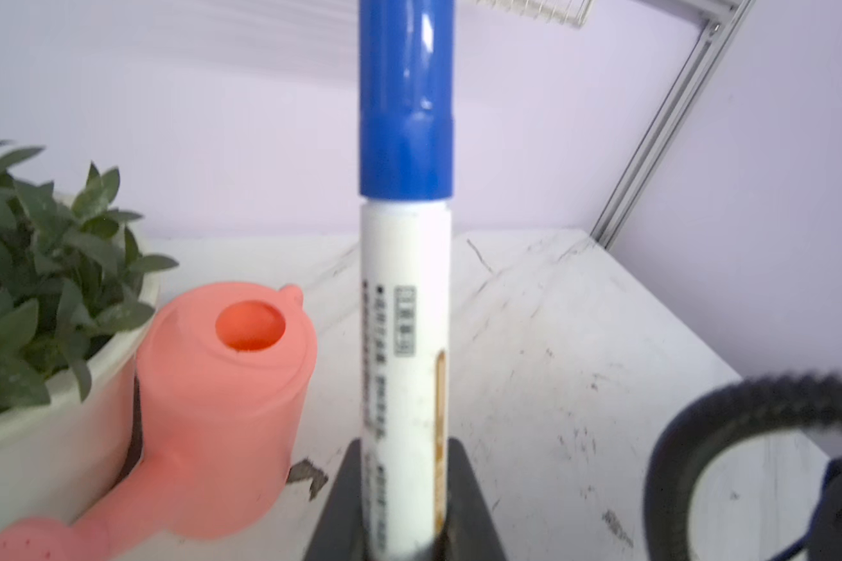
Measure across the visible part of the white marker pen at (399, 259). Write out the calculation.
True span ≈ 1.3 cm
Edge pixels: (361, 259), (449, 259)
Span in pixels = 449 - 361 = 88 px
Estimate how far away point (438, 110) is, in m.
0.06
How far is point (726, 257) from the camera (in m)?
0.64
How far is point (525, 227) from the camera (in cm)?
72.2
